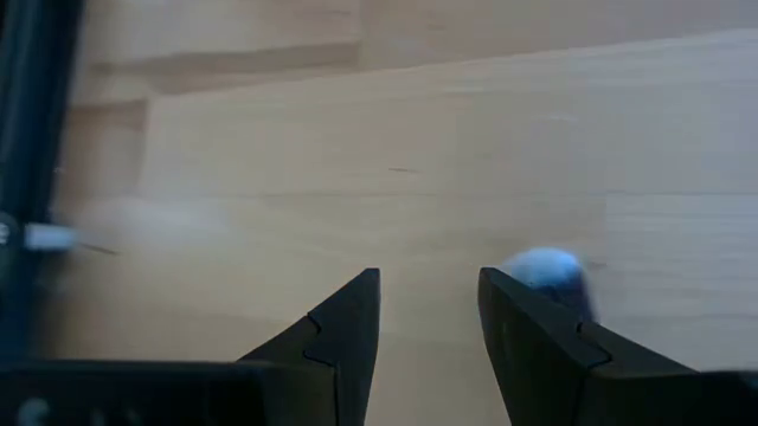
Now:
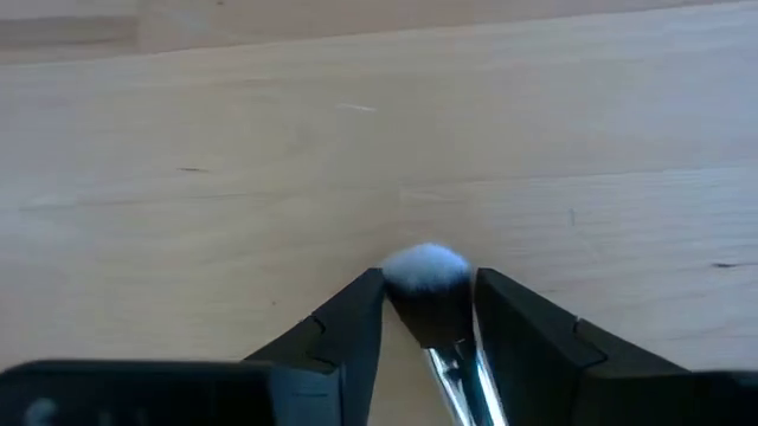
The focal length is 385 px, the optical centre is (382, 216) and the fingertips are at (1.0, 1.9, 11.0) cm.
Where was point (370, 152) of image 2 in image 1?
[563, 161]
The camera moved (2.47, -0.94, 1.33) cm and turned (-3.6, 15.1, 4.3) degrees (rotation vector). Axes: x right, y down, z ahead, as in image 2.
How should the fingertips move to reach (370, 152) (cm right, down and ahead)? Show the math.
In image 1: (563, 161)
Lens distortion: small
Without the rotation = (563, 161) rotated by (3.6, -15.1, -4.3) degrees = (447, 132)
Disparity in x = 447 - 370 = 77 px
Pixels from centre = 447 - 382 = 65 px
Depth = (focal length * move right - pixels from centre * move ahead) / disparity = (385 * 2.47 - 65 * 1.33) / 77 = (950.95 - 86.45) / 77 = 864.5 / 77 = 11.2 cm
Right of the camera = (x - centre x) * depth / focal length = (370 - 382) * 11.2 / 385 = -0.3 cm
Down from the camera = (y - centre y) * depth / focal length = (152 - 216) * 11.2 / 385 = -1.9 cm
From the fingertips = (right, down, depth) - fingertips = (-0.3, -1.9, 11.2) - (1.0, 1.9, 11.0) = (-1.3, -3.8, 0.2) cm
Between the fingers? no
